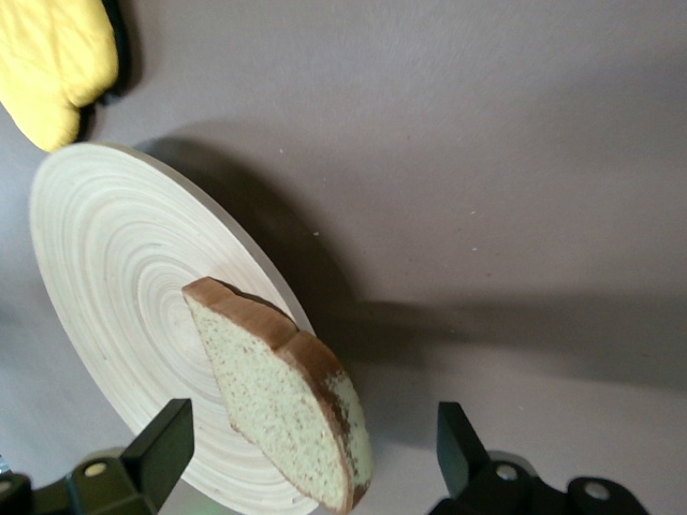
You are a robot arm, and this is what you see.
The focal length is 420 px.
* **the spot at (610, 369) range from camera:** 18 cm
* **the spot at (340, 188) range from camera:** 21 cm
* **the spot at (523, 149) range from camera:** 16 cm
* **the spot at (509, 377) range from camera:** 20 cm
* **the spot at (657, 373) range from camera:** 17 cm
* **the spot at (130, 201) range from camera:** 26 cm
